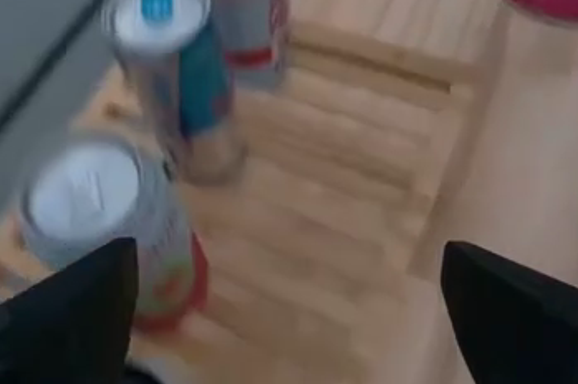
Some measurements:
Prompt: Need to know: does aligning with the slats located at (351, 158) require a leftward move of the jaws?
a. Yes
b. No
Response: b

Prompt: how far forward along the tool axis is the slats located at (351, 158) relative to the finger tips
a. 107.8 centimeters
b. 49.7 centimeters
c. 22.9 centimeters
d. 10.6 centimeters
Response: c

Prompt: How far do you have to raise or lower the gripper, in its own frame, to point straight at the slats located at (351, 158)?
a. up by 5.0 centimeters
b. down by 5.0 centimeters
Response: b

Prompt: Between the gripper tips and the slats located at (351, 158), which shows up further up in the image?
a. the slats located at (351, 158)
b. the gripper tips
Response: a

